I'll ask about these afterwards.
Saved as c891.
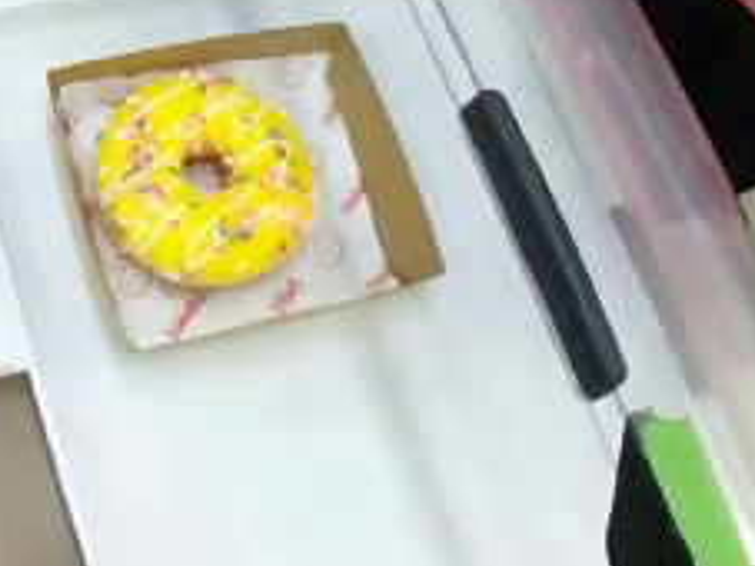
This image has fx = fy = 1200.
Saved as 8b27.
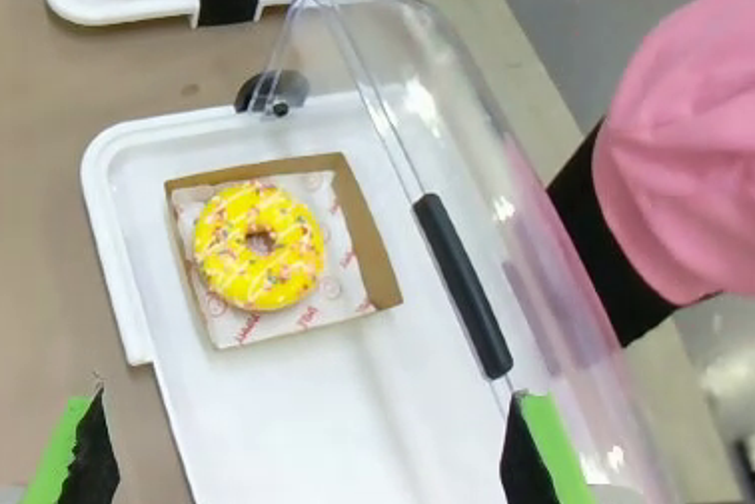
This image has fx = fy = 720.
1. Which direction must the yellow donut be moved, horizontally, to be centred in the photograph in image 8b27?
right
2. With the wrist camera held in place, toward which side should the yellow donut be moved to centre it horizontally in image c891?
right
